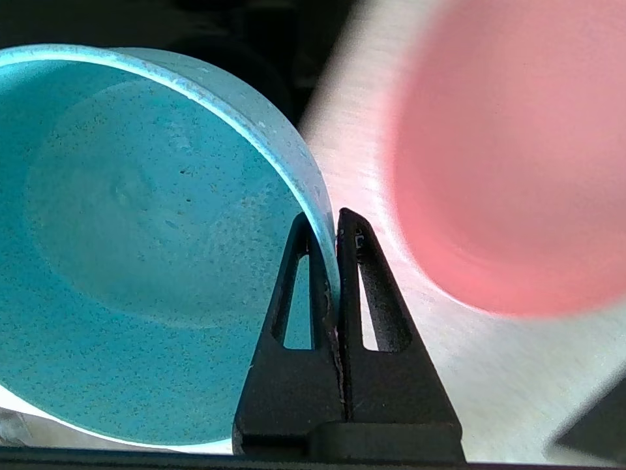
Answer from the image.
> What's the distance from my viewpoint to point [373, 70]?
0.204 metres
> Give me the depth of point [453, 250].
0.237 metres
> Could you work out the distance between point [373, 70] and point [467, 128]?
0.055 metres
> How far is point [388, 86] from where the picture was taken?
0.208 metres
